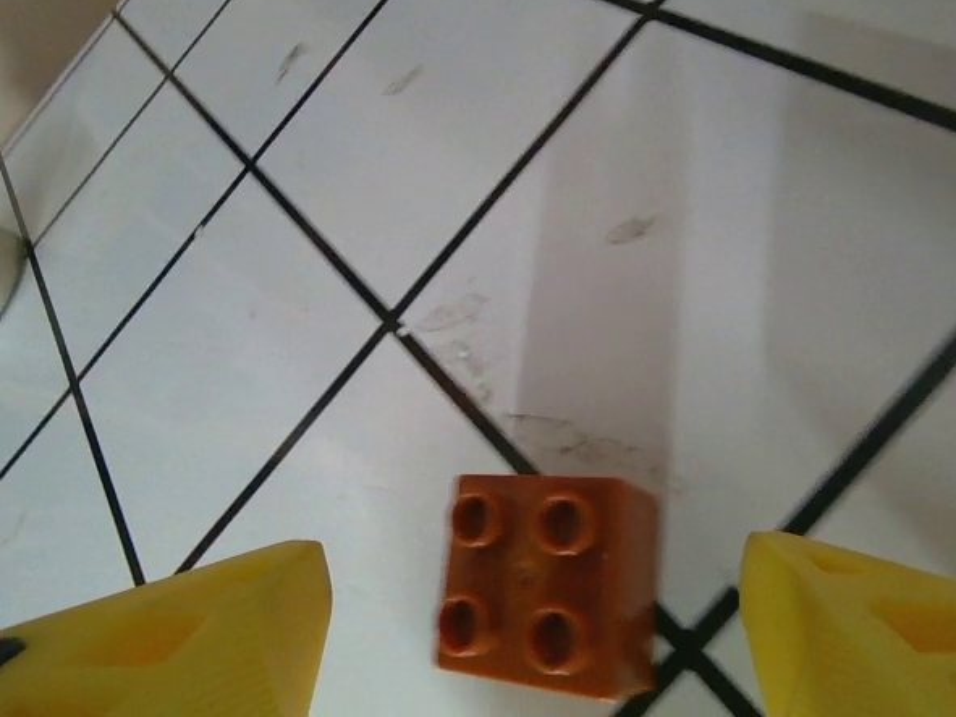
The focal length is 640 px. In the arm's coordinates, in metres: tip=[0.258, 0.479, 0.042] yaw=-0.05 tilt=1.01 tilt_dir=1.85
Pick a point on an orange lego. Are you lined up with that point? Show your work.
Orange lego: at (552, 570)
Spot straight below the gripper: (545, 574)
Error right in the picture ~ 0.001 m
Error up in the picture ~ 0.001 m
Picture right, in the arm's axes = (cos(yaw), sin(yaw)) = (cos(-0.05), sin(-0.05)) = (0.999, -0.050)
Picture up, in the arm's axes = (-sin(yaw), cos(yaw)) = (0.050, 0.999)
Move = error right * picture right + error up * picture up = 0.001 * (0.999, -0.050) + 0.001 * (0.050, 0.999) = (0.001, 0.001) m
Target = tip + move = (0.258, 0.479) + (0.001, 0.001) = (0.259, 0.480) m
Distance to move = sqrt(0.001**2 + 0.001**2) = 0.001 m
Lined up (within 0.02 m)? 0.001 < 0.02, so yes
